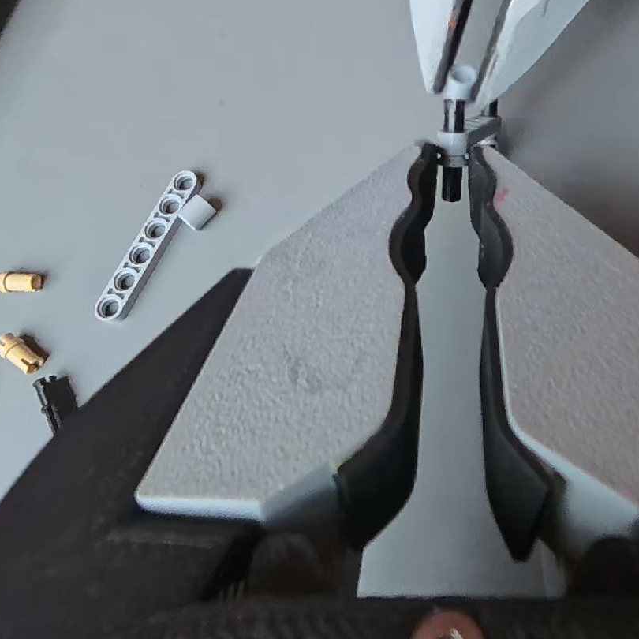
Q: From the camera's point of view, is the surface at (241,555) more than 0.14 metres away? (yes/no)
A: No
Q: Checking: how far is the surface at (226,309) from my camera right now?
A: 0.094 metres
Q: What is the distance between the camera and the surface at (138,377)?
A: 0.087 metres
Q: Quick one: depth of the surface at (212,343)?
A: 0.089 metres
